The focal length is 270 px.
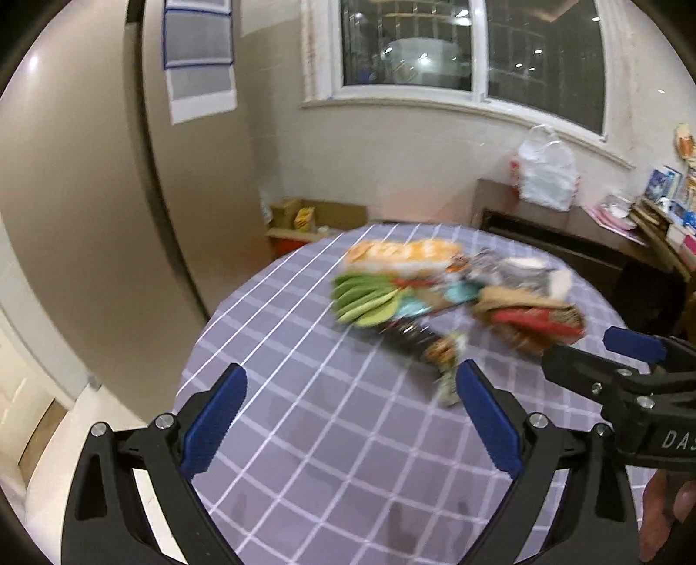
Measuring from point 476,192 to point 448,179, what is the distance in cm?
24.8

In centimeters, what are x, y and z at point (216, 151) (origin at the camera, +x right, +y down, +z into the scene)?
(-44.5, -46.6, 72.7)

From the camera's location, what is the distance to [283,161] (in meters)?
1.30

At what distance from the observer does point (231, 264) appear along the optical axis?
966 millimetres

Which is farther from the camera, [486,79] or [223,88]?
[486,79]

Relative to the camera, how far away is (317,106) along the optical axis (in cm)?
104.0

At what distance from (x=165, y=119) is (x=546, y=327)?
897mm

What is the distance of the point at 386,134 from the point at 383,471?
1.21 metres

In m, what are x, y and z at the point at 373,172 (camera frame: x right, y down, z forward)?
(0.109, -0.553, 1.172)

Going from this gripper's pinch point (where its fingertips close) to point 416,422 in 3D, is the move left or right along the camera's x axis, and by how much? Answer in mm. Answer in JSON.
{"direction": "right", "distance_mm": 51}

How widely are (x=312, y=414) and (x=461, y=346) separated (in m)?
0.15

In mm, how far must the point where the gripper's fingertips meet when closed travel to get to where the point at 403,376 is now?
107

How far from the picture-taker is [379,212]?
50.75 inches

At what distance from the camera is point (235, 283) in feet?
3.31

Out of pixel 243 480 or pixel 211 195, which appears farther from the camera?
pixel 211 195

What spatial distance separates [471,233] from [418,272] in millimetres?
221

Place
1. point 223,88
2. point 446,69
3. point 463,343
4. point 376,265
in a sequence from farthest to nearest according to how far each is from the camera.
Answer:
point 446,69
point 223,88
point 376,265
point 463,343

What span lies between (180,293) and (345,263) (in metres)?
0.70

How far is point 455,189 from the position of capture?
106.4 cm

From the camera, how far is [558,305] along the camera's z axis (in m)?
0.18

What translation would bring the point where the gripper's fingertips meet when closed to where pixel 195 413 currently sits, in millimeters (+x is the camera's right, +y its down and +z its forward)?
(-50, 5, -61)

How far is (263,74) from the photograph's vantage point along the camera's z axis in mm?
993

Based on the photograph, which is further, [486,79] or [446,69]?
[446,69]

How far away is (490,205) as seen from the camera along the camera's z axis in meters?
0.71

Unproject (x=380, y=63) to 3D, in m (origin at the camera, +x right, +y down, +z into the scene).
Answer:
(0.147, -1.103, 0.945)

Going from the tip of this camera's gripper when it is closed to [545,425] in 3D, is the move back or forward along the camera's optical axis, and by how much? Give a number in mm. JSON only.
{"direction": "back", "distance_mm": 72}

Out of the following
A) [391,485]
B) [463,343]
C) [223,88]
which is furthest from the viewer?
[223,88]
